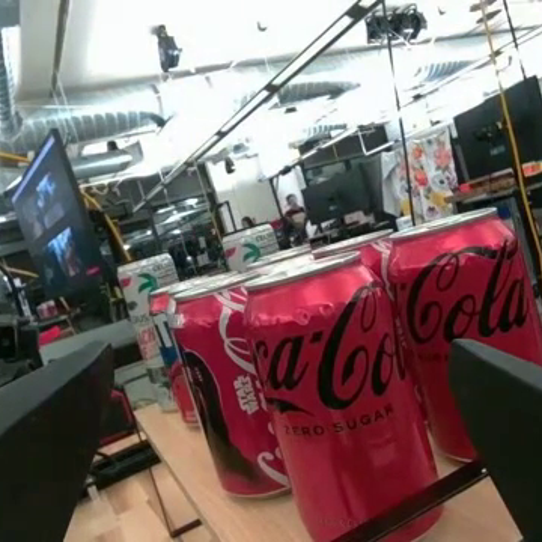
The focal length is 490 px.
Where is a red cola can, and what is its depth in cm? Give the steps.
Location: (336, 378)
Edge pixels: (271, 414), (409, 377)
Size in the image = √((409 − 271)² + (414 − 377)²) = 143 px
True size ≈ 6.0 cm
Distance = focal length × true size / size in the image = 490 × 6.0 / 143 = 20.6 cm
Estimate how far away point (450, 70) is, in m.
4.833
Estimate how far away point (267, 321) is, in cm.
19.9
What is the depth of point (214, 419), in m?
0.272
